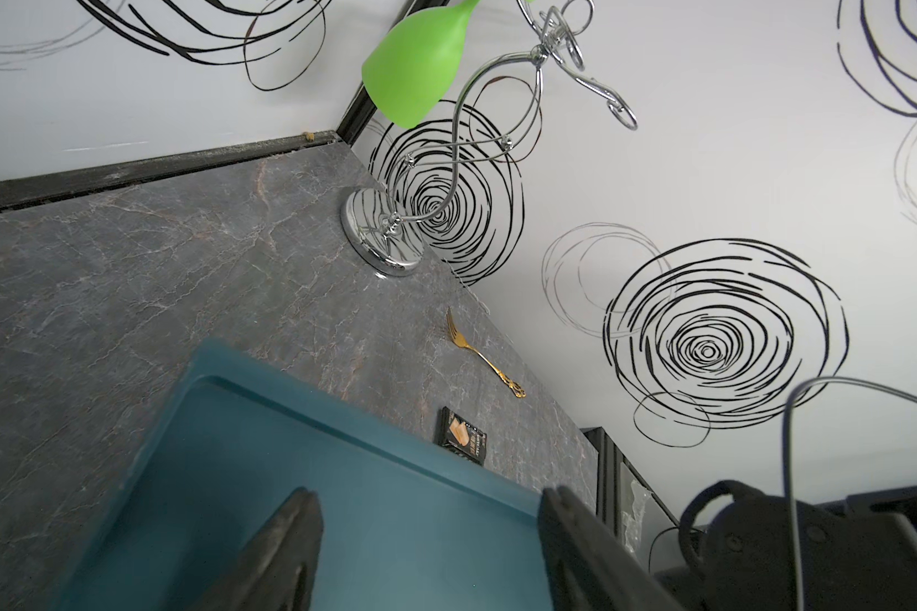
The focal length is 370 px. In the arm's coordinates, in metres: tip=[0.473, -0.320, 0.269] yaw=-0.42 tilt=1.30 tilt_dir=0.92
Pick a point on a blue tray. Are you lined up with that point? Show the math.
Blue tray: at (430, 540)
Where the gripper would land, going straight down: (356, 531)
Error right in the image ≈ 0.031 m
Error up in the image ≈ 0.002 m
Image right, in the arm's axes = (cos(yaw), sin(yaw)) = (cos(-0.42), sin(-0.42)) = (0.913, -0.408)
Image up, in the arm's axes = (-sin(yaw), cos(yaw)) = (0.408, 0.913)
Move = error right × image right + error up × image up = 0.031 × (0.913, -0.408) + 0.002 × (0.408, 0.913) = (0.029, -0.011) m
Target = tip + move = (0.473, -0.320) + (0.029, -0.011) = (0.502, -0.331) m
Length of the move = √(0.029² + (-0.011)²) = 0.031 m
Lined up (within 0.02 m)? 0.031 ≥ 0.02, so no
